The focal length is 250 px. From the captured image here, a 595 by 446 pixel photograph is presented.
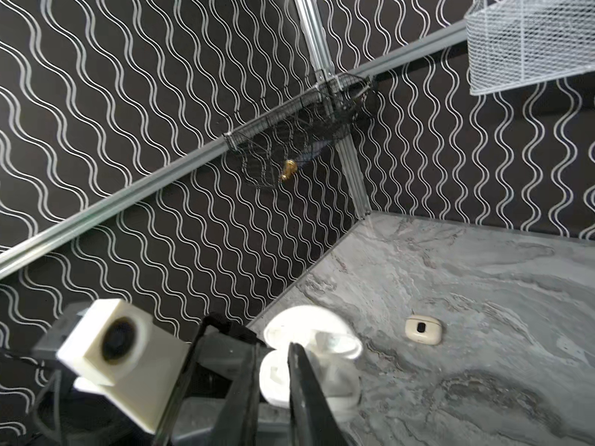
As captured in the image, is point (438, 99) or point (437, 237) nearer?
point (438, 99)

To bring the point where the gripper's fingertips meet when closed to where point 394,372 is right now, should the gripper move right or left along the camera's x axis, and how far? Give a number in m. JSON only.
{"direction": "right", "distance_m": 0.163}

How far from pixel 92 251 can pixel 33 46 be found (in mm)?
325

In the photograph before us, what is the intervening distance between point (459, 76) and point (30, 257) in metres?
0.848

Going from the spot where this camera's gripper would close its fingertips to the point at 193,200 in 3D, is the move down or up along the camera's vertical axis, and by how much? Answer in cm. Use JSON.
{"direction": "up", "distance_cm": 9.6}

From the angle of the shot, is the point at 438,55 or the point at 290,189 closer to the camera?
the point at 438,55

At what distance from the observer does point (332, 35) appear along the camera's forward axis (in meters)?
0.663

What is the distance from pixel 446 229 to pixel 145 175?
27.77 inches

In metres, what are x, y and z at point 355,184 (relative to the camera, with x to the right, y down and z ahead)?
(0.190, -0.122, 0.859)

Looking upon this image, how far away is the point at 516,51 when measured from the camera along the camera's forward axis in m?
0.356

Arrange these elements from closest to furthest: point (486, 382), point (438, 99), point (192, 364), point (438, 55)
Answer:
point (192, 364) < point (486, 382) < point (438, 55) < point (438, 99)

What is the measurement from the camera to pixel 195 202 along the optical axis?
546mm

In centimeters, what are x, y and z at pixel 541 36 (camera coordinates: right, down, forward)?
(30.2, -21.9, 33.6)

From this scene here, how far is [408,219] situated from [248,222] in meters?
0.453

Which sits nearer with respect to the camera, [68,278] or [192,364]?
[192,364]

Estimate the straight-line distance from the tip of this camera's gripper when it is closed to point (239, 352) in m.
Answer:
0.068

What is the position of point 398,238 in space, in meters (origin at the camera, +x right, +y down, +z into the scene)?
(0.265, 0.036, 0.694)

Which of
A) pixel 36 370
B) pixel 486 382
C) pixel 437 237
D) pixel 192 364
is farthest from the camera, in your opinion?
pixel 437 237

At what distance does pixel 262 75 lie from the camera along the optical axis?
1.990 feet

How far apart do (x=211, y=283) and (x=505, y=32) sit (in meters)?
0.666

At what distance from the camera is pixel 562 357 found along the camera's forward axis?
37.3 cm

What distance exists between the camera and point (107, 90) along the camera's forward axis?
41.2 centimetres

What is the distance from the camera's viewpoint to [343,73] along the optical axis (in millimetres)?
694

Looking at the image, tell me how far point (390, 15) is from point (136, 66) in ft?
1.770

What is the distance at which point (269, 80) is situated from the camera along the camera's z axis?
0.622 meters

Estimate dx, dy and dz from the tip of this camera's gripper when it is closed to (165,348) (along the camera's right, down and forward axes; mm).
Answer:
(-79, 31, 66)

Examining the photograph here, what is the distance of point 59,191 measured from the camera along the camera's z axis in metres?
0.393
